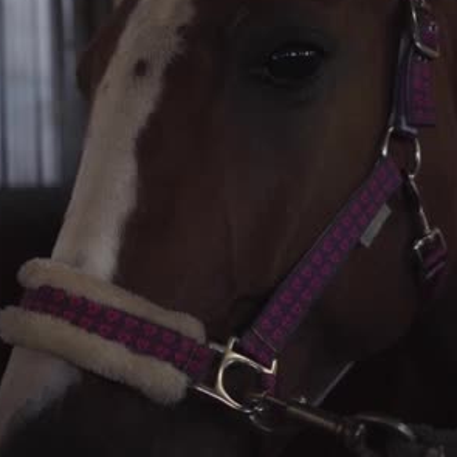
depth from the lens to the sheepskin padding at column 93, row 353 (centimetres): 71
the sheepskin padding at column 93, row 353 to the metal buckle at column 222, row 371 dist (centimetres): 11
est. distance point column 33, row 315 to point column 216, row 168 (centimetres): 19
